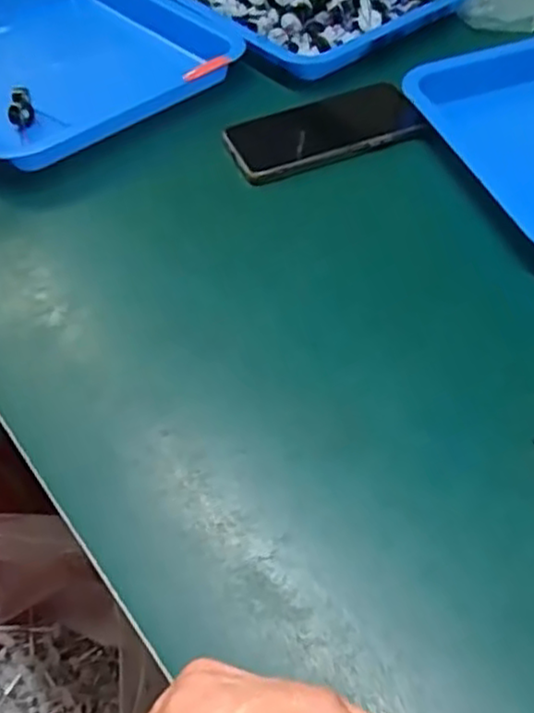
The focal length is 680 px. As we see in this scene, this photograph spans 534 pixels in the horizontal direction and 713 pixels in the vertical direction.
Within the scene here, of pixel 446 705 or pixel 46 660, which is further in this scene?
pixel 46 660

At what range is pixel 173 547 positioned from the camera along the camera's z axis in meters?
0.360

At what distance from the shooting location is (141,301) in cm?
47.6

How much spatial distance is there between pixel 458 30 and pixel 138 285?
454 millimetres

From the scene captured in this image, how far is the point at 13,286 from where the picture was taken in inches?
19.46

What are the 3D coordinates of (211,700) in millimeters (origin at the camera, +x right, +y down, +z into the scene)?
(-18, 114, 229)

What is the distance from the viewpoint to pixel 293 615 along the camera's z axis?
0.335 meters

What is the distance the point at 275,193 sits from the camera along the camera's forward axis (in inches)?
21.53

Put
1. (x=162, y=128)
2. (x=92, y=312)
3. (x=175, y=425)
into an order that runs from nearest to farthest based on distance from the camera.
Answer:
1. (x=175, y=425)
2. (x=92, y=312)
3. (x=162, y=128)

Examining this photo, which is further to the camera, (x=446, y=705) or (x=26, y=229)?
(x=26, y=229)

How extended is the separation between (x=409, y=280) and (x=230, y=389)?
5.94 inches

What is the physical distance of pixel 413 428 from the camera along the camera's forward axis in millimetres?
397

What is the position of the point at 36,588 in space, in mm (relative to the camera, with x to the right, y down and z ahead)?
(-247, 249, 751)

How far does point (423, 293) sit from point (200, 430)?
0.180m

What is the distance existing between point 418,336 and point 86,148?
1.115 ft

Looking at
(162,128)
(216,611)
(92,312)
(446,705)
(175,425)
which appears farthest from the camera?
(162,128)

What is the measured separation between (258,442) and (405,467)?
0.283ft

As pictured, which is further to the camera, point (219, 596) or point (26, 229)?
point (26, 229)

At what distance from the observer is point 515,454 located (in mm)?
375

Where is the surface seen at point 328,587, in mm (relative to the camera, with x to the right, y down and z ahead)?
(31, 116, 343)

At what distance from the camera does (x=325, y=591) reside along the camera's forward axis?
0.342 metres

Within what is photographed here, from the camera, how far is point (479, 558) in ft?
1.119

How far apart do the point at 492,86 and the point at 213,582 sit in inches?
19.38
